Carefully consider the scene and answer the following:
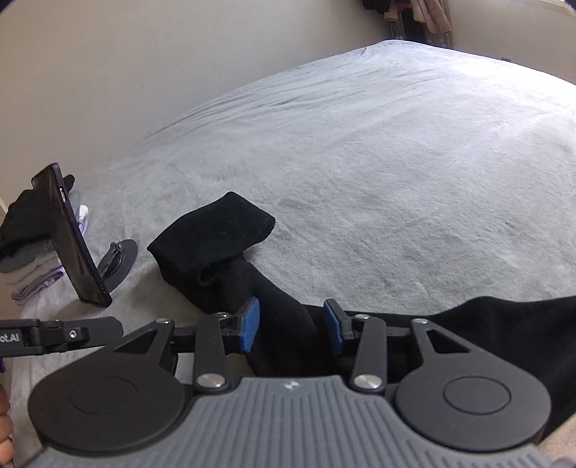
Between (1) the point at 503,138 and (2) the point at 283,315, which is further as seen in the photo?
(1) the point at 503,138

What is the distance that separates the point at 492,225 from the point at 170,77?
5.133 feet

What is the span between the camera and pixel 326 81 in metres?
0.660

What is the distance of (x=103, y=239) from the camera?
1.151ft

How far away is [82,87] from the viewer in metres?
0.905

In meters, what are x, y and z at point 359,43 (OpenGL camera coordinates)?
(0.548, 1.531, -1.635)

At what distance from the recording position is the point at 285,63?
1.484 metres

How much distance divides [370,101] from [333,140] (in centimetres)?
18.0

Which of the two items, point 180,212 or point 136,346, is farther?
point 180,212

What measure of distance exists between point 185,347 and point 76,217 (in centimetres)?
44.0

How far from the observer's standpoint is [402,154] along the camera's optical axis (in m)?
0.281

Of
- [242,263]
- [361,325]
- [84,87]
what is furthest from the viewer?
[84,87]

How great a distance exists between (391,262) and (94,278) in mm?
282

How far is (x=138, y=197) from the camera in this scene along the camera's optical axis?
416 mm

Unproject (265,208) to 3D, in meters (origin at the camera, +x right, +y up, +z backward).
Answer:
(-0.024, 0.032, -0.272)

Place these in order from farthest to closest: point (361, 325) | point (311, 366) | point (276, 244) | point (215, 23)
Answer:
1. point (215, 23)
2. point (276, 244)
3. point (311, 366)
4. point (361, 325)

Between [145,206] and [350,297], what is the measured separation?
34.5cm

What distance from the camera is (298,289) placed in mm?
190

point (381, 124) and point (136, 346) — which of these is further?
point (381, 124)

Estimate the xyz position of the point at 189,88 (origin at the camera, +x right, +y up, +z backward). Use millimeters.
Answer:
(-565, 857, -1268)

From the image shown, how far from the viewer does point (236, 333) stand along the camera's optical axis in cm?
9.3

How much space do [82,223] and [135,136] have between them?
3.595ft

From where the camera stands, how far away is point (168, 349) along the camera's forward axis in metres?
0.075
